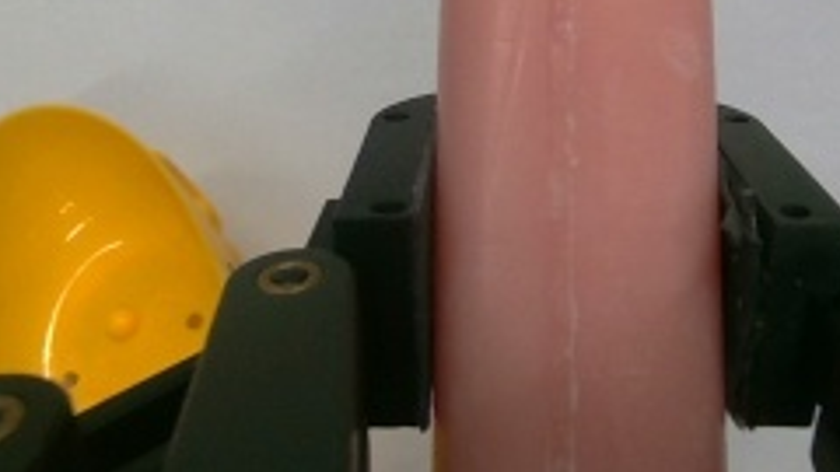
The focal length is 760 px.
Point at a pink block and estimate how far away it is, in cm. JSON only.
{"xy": [579, 466], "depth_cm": 6.7}
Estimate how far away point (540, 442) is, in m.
0.067
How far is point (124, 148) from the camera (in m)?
0.174
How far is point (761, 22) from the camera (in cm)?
24.2
